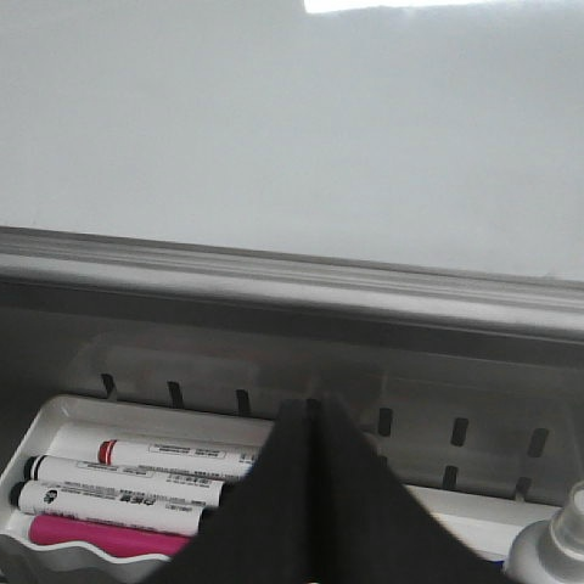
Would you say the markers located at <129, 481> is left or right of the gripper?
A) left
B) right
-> A) left
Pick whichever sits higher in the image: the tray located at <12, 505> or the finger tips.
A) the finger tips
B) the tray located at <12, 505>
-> A) the finger tips
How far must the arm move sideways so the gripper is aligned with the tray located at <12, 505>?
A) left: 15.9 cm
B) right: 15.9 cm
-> A) left: 15.9 cm
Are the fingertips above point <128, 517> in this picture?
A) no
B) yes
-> B) yes
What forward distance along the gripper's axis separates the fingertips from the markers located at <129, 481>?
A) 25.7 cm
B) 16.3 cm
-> B) 16.3 cm
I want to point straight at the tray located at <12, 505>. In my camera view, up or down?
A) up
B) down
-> B) down
